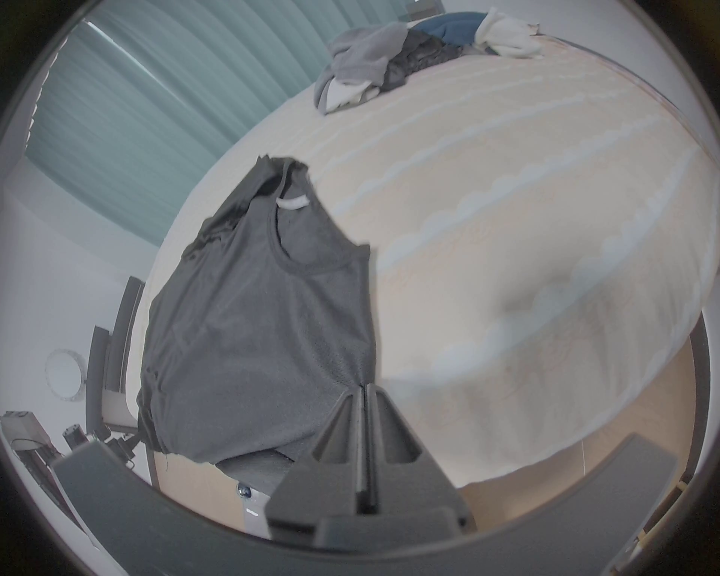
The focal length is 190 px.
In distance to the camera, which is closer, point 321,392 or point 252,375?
point 321,392

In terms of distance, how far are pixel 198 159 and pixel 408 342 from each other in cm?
200.0

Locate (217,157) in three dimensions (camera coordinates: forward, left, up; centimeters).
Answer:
(116.3, 115.0, 106.5)

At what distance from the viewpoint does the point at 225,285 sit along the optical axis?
0.664 feet

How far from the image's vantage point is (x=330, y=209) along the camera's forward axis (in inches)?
6.68

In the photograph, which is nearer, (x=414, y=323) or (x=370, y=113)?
(x=414, y=323)

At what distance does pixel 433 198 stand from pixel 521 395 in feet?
0.429

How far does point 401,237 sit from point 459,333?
70mm

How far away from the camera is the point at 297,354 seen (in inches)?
4.66

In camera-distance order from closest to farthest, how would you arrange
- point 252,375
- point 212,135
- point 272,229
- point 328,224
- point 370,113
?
point 252,375
point 328,224
point 272,229
point 370,113
point 212,135

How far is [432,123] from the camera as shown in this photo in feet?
0.516

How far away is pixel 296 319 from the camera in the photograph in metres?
0.128

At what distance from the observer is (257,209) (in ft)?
0.726

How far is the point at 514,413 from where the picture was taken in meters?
0.066

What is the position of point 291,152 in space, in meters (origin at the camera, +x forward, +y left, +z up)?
(0.278, 0.115, 0.231)

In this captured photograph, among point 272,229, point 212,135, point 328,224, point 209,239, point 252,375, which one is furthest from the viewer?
point 212,135

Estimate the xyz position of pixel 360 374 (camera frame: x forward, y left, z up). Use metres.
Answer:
(0.097, -0.001, -0.045)

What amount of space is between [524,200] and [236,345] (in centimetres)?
24.4

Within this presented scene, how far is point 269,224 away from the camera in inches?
7.80

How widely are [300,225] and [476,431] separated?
0.199 m

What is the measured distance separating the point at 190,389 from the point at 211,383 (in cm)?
5.2

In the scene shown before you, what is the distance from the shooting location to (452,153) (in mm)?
132

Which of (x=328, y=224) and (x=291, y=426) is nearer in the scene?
(x=291, y=426)
